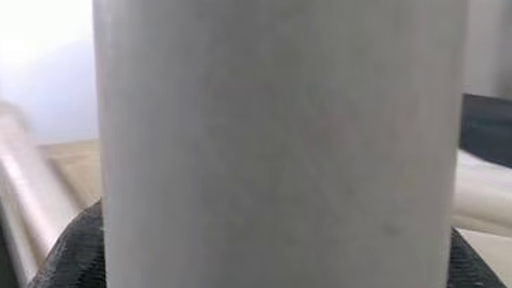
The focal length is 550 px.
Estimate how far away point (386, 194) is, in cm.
5.4
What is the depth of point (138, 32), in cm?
5.7
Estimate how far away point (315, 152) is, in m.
0.053
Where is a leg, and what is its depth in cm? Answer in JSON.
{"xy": [279, 95], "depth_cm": 5.3}
